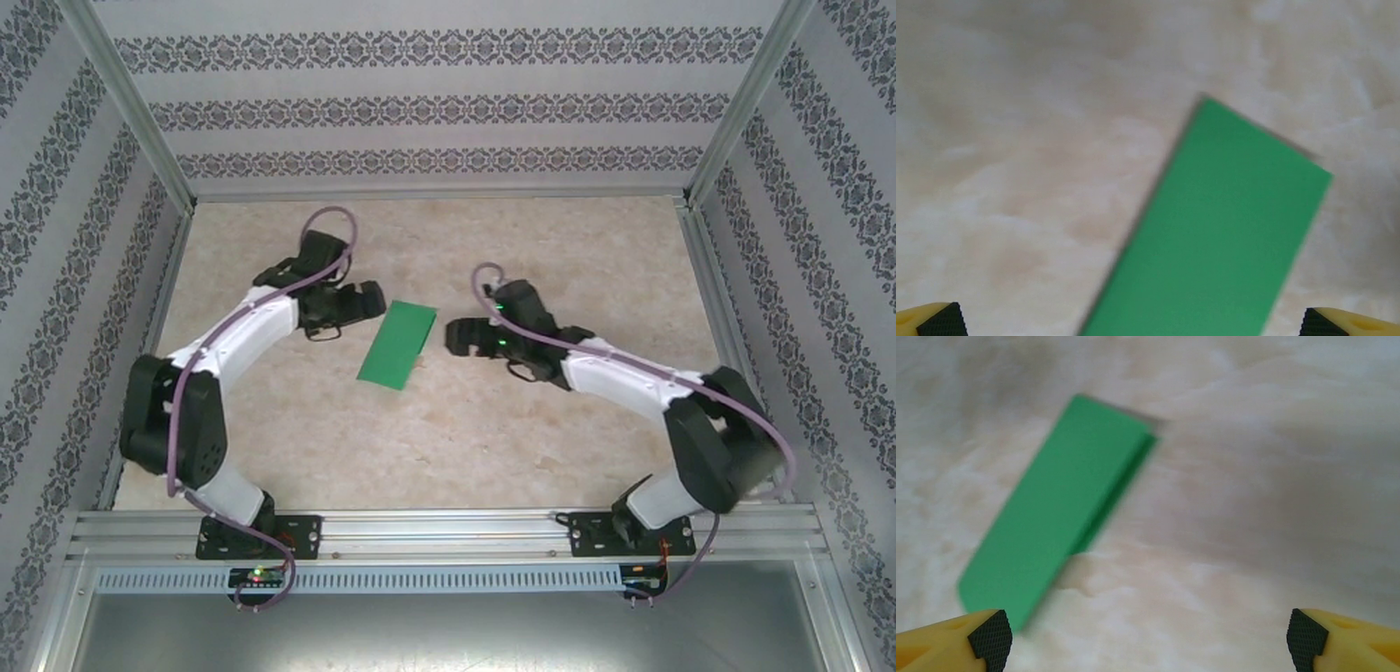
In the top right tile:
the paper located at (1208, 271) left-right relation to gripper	Right
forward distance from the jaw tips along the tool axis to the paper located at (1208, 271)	100 millimeters
